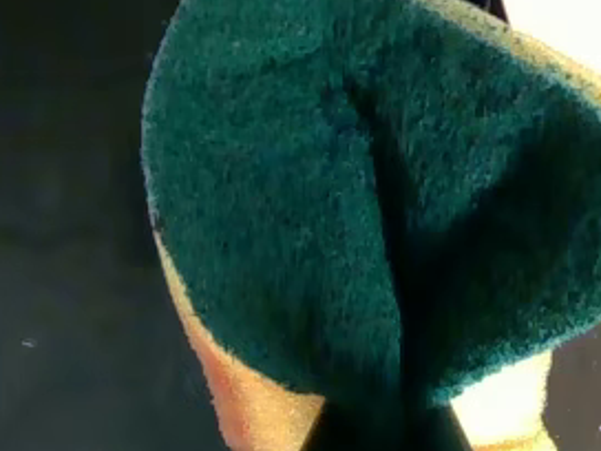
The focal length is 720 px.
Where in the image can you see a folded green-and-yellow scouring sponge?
(392, 193)

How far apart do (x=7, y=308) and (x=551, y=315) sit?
0.142 meters

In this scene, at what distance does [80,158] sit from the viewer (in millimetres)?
173

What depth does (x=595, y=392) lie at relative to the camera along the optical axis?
0.200m

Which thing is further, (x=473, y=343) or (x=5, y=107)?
(x=5, y=107)

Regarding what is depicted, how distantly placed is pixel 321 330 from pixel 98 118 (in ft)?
0.350

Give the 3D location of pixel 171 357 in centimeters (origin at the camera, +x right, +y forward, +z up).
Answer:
(-3.1, 18.7, -3.2)

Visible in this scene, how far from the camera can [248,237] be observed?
8.8 cm

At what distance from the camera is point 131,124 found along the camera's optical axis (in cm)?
17.1

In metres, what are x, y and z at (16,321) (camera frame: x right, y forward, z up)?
(-0.066, 0.182, -0.022)

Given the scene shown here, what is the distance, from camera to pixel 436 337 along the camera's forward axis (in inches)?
3.24

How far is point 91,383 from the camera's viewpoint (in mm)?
187

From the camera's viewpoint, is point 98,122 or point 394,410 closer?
point 394,410

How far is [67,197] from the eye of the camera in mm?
175

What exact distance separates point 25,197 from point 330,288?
114 mm

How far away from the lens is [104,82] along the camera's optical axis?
0.169 metres

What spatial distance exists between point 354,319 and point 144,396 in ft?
0.396
